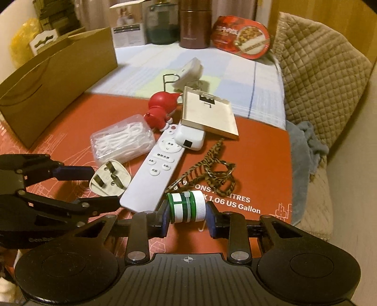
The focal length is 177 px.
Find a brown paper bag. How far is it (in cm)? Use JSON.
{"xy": [56, 75], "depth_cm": 25.7}
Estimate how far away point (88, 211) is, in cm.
13.2
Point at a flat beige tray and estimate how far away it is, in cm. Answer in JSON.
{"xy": [208, 113], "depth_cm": 26.6}
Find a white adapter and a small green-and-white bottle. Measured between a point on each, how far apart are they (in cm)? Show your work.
White adapter: at (190, 139), depth ≈ 22.6 cm
Small green-and-white bottle: at (186, 207), depth ≈ 13.7 cm
Gap across the image ≈ 6.6 cm
Depth gap = 22.6 − 13.7 = 8.9 cm
Distance = √(gap across the image² + depth gap²) = √(6.6² + 8.9²) = 11.1 cm
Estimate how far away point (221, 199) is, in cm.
20.0
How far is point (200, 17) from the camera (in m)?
0.41
